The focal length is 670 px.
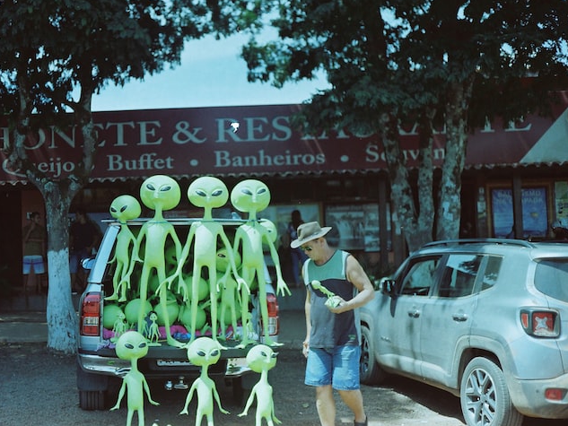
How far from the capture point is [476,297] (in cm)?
569

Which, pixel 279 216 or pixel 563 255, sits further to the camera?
pixel 279 216

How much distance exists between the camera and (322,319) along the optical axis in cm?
516

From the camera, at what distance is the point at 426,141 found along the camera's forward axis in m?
10.7

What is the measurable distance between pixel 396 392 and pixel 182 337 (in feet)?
8.99

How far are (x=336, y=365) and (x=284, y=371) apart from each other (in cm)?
359

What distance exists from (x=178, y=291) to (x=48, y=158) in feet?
27.2

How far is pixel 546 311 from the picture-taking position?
4.92 m

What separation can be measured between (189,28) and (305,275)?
23.7 ft

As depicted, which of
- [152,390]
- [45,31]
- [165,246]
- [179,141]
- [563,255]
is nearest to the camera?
[563,255]

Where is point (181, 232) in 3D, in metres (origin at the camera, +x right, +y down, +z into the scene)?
(-0.99, 0.19, 6.49)

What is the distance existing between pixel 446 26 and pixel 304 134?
2.75m

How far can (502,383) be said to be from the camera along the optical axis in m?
5.16

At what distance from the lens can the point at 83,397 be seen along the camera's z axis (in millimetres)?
6398

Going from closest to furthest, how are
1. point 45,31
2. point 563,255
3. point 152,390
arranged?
point 563,255 → point 152,390 → point 45,31

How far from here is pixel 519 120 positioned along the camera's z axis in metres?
12.4

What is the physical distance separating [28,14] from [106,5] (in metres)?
1.05

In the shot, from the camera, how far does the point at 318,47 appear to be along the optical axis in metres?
10.4

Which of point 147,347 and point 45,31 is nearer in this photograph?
point 147,347

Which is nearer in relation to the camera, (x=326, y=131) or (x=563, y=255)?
(x=563, y=255)

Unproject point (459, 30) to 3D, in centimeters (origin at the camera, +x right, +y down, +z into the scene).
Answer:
(267, -276, 1019)

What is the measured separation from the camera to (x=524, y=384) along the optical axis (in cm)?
493

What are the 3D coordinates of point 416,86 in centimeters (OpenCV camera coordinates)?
(188, -179, 952)
